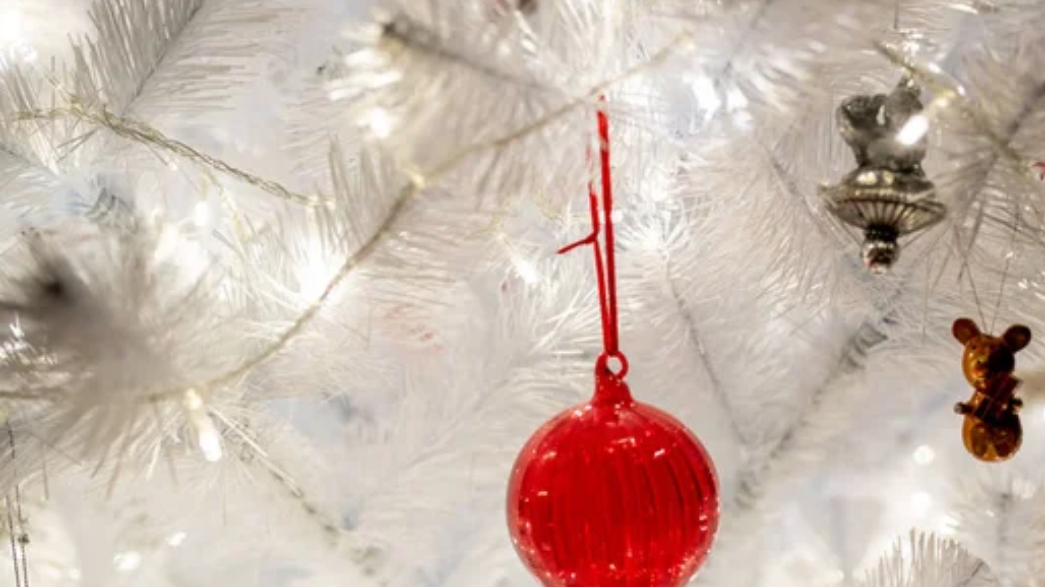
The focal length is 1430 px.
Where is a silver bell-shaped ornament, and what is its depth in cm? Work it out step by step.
Location: (885, 175)
Endpoints: (883, 96), (885, 271)
Size in pixels = √((885 - 883)² + (271 - 96)²) = 175 px
True size ≈ 6.9 cm
Distance = focal length × true size / size in pixels = 1430 × 6.9 / 175 = 56.4 cm
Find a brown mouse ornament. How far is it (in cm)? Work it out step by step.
Location: (991, 390)
Endpoints: (987, 334), (993, 462)
Size in pixels = √((993 - 987)² + (462 - 334)²) = 128 px
True size ≈ 5.5 cm
Distance = focal length × true size / size in pixels = 1430 × 5.5 / 128 = 61.4 cm
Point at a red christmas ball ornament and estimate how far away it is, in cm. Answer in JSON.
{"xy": [612, 500], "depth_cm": 57.9}
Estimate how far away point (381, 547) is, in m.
0.74
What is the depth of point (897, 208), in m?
0.56
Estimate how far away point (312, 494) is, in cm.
71.8
